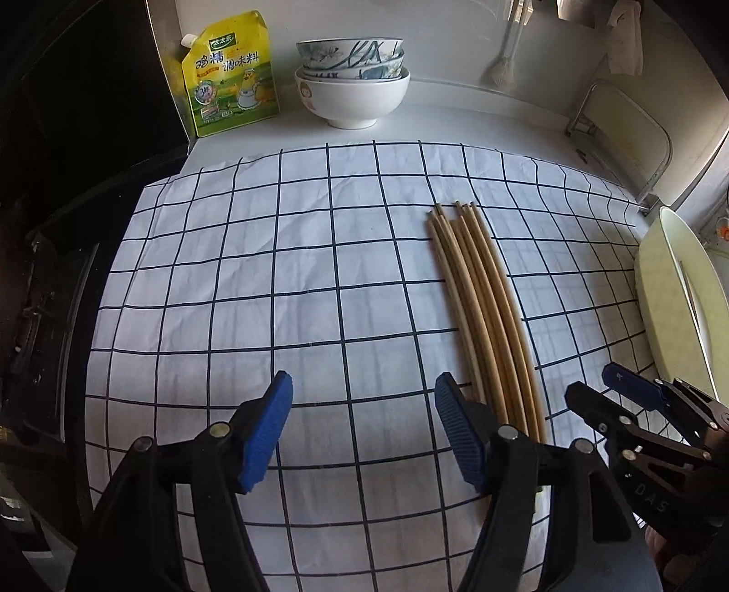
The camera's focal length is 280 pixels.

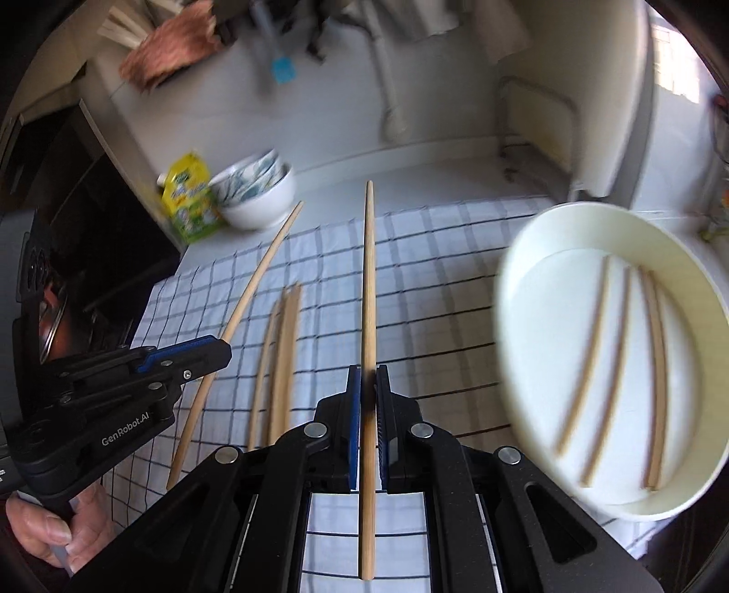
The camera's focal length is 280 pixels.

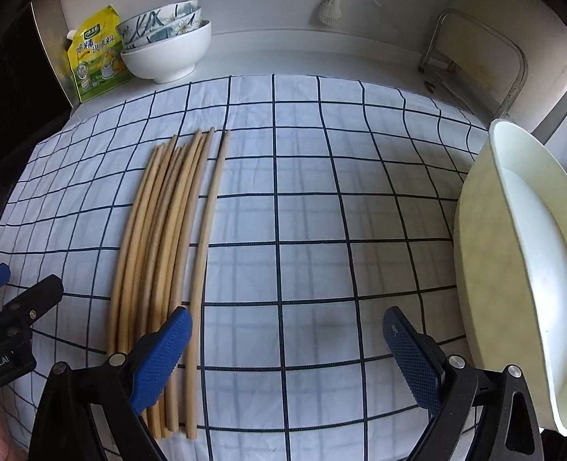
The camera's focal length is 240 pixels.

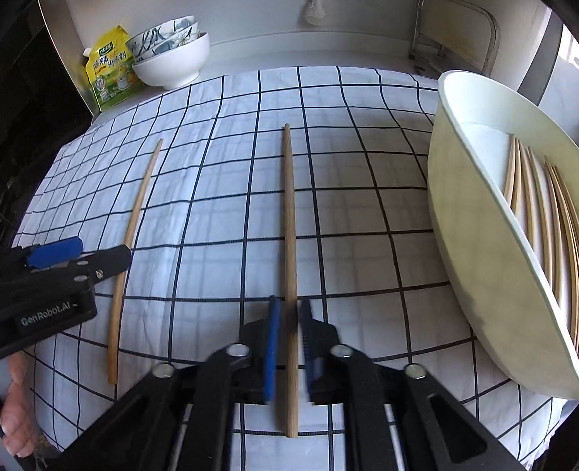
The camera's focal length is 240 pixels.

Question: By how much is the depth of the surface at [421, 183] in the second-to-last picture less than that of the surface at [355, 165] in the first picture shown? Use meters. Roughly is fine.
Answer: 0.06 metres.

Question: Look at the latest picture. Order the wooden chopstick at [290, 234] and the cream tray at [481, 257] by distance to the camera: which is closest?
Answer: The cream tray.

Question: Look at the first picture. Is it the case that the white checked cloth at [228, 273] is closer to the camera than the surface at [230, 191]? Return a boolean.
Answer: True

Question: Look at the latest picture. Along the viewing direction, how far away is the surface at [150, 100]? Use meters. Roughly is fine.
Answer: 0.26 metres.

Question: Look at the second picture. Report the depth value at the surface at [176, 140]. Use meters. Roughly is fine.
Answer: 0.36 metres.

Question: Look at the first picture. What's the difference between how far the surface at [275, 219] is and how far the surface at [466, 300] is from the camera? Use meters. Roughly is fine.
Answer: 0.03 metres.

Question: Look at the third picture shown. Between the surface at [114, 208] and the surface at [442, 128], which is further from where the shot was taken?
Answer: The surface at [442, 128].

